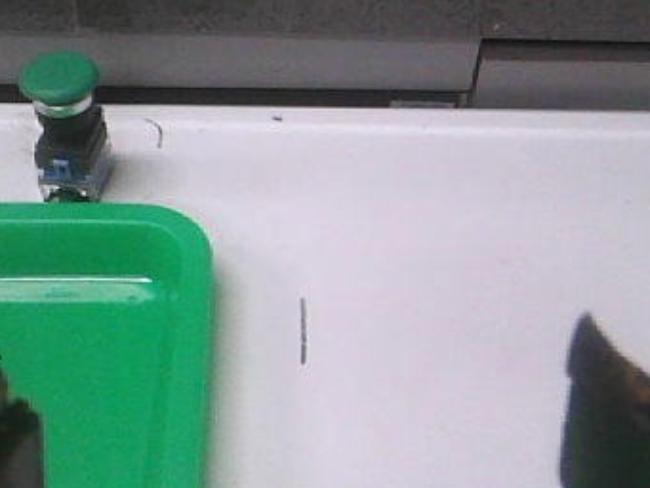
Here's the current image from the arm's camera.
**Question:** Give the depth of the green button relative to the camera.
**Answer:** 0.458 m

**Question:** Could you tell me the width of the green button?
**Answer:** 0.037 m

